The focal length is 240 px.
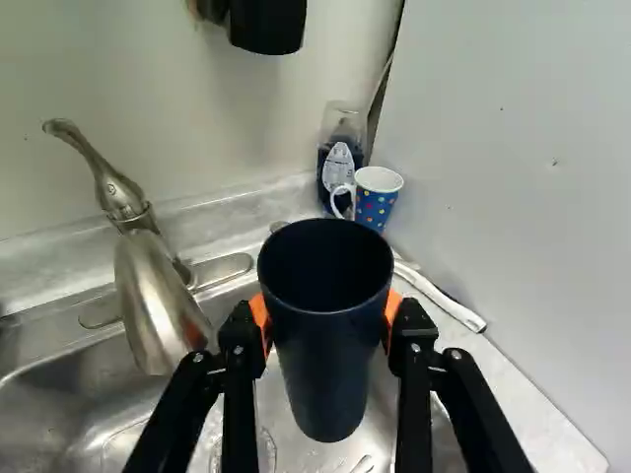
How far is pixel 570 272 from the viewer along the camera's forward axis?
0.26m

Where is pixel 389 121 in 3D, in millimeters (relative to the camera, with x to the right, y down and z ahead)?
(117, -222, 421)

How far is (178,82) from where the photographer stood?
0.31m

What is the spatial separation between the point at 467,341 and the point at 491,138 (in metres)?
0.29

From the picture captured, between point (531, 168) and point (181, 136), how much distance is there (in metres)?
0.47

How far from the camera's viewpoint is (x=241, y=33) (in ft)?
0.81

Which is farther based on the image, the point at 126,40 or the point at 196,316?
the point at 126,40

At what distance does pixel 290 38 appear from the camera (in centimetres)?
26.6

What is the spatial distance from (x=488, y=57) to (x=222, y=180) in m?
0.42

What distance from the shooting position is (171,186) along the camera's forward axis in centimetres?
39.4

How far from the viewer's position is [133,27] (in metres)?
0.26

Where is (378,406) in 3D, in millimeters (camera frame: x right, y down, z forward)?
(98, 298, 433)

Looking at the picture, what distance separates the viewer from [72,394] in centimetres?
34.0

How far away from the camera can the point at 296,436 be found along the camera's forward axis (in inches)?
17.21

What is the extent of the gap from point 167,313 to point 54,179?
1.050ft

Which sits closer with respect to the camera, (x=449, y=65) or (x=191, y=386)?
(x=191, y=386)

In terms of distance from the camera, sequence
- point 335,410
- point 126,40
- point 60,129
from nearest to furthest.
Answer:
1. point 335,410
2. point 60,129
3. point 126,40
